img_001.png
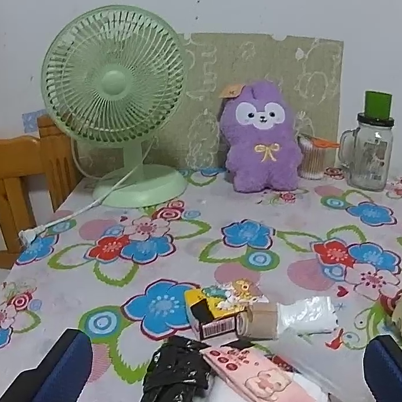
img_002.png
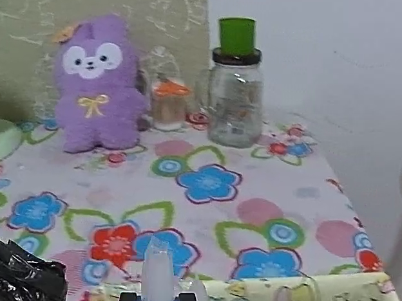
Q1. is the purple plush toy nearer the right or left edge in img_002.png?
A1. Left.

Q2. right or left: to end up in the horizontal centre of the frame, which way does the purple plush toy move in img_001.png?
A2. Left.

